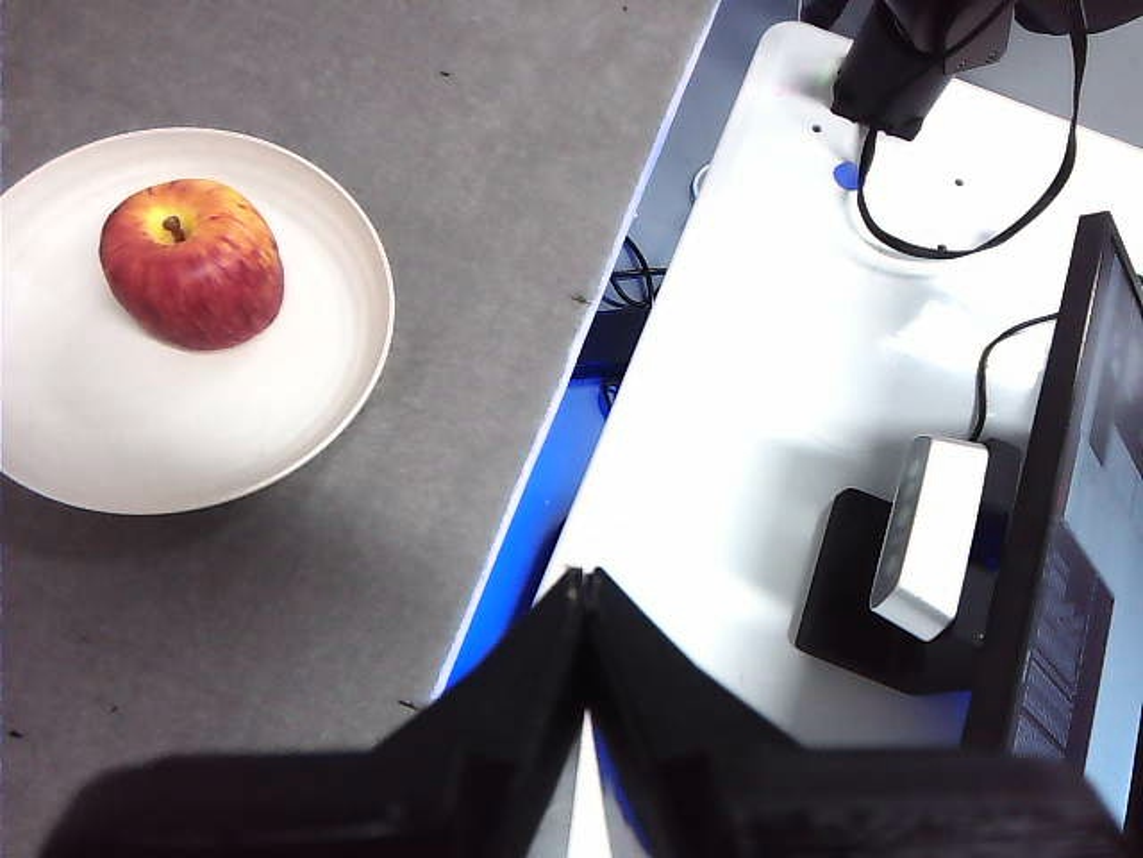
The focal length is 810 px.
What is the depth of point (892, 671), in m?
0.450
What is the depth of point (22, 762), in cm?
33.1
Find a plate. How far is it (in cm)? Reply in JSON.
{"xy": [125, 420], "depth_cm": 37.8}
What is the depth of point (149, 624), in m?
0.355
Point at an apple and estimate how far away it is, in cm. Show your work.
Position in the image: (188, 254)
Opposite edges: (168, 183), (216, 348)
Apparent span = sqrt((216 - 168)^2 + (348 - 183)^2) = 172 px
Actual span ≈ 7.8 cm
Depth = focal length * actual span / apparent span = 810 * 7.8 / 172 = 36.7 cm
